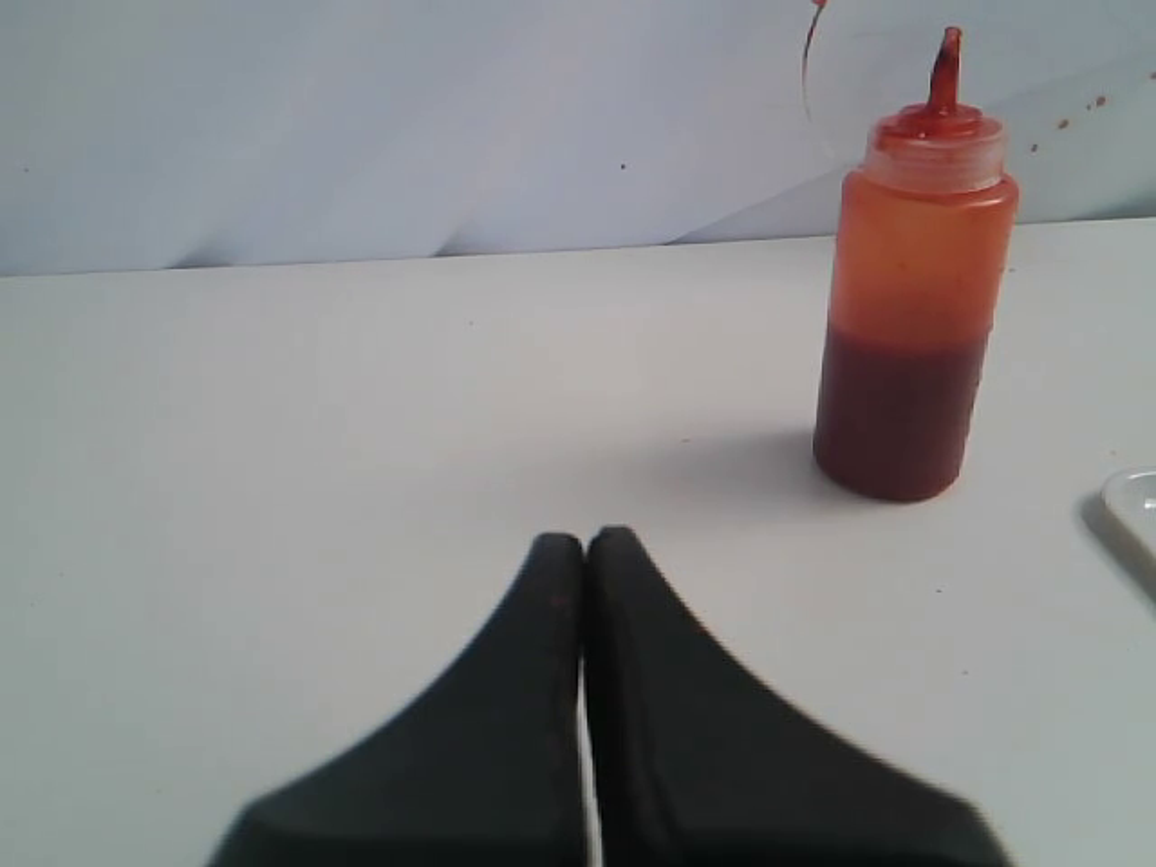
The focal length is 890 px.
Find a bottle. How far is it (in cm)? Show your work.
Pixel: (929, 199)
Endpoints: (867, 496), (960, 50)
Size in the image = √((960 − 867)² + (496 − 50)²) = 456 px
Real size ≈ 20.2 cm
Distance = focal length × real size / size in the image = 890 × 20.2 / 456 = 39.4 cm
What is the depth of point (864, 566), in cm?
39.3
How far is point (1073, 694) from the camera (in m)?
0.331
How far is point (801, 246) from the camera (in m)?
0.708
